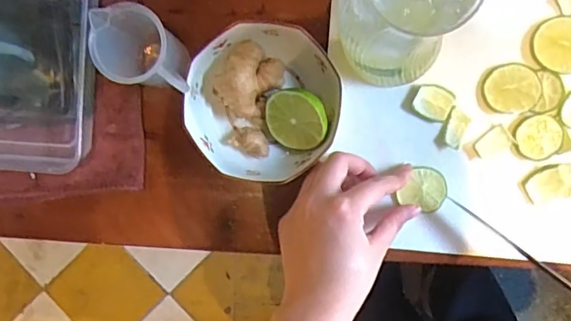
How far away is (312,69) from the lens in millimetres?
405

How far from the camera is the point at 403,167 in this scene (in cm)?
40.6

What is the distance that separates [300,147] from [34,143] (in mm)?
227

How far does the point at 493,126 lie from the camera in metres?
0.403

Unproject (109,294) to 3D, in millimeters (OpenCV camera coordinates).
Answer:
(-419, 320, 1240)

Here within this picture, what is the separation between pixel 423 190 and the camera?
0.411m

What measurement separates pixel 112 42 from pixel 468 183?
0.294 meters

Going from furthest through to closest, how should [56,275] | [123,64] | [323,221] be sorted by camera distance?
[56,275] > [123,64] > [323,221]

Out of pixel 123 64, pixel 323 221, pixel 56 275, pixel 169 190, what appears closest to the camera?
pixel 323 221

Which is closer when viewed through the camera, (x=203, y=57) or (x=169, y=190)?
(x=203, y=57)

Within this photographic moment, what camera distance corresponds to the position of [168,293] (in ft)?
3.899

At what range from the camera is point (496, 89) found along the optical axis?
0.401 metres

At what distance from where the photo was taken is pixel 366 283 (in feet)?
1.170

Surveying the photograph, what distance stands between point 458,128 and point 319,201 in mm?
130

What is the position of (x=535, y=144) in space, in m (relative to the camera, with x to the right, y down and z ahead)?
(0.191, -0.012, 0.398)

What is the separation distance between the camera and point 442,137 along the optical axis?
16.04 inches

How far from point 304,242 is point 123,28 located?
21.2 centimetres

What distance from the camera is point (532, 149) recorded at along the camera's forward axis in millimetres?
399

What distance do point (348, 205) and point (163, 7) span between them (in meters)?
0.236

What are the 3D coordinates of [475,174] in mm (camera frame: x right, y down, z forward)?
(149, 11, 406)

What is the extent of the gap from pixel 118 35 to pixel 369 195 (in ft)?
0.731

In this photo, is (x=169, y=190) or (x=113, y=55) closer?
(x=113, y=55)
